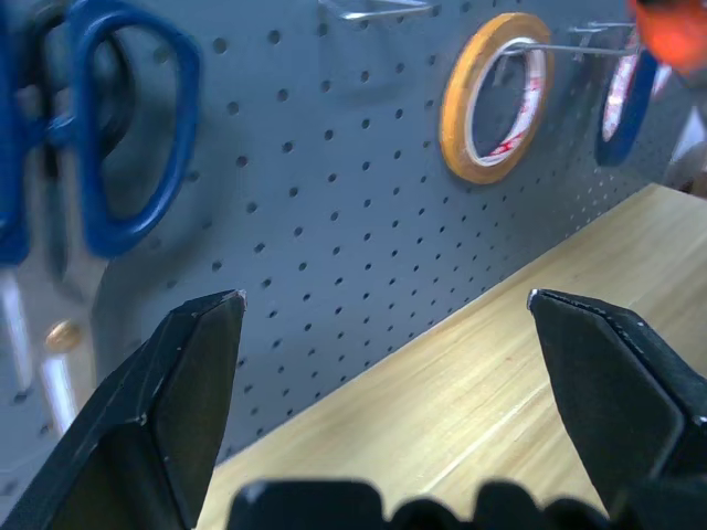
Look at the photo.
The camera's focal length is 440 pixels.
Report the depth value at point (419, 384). 34.2 centimeters from the camera.
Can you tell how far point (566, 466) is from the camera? Looks like 29.2 centimeters.
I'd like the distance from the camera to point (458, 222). The depth is 35.1 centimeters.
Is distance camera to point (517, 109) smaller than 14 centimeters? No.
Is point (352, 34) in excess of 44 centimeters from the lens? No.
